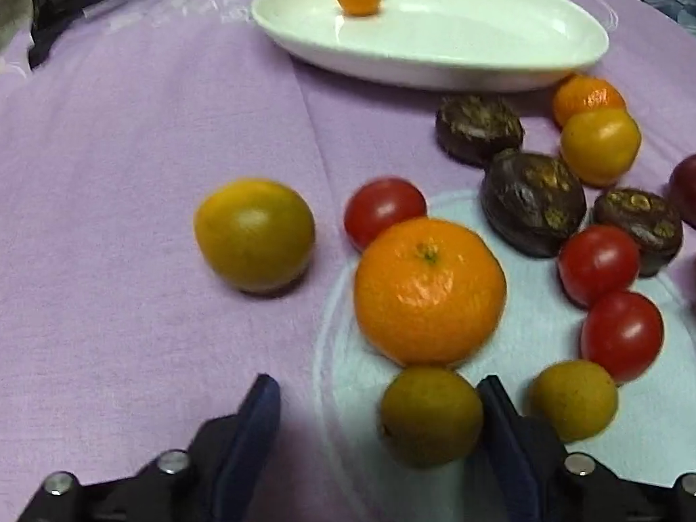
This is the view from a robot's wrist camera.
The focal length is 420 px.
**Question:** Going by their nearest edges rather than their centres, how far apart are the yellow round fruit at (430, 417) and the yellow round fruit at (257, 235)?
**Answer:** approx. 5 cm

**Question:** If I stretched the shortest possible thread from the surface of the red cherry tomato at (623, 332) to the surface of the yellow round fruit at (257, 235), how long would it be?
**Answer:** approx. 9 cm

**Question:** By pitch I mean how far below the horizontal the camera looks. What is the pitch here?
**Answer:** approx. 55 degrees

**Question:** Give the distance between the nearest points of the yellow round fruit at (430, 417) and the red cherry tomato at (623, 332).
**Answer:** approx. 4 cm

